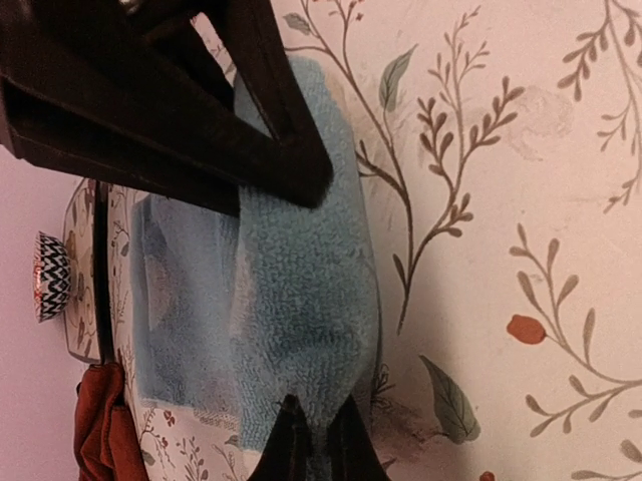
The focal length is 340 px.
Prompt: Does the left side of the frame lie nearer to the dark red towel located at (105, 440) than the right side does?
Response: yes

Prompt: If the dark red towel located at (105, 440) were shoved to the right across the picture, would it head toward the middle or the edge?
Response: the middle

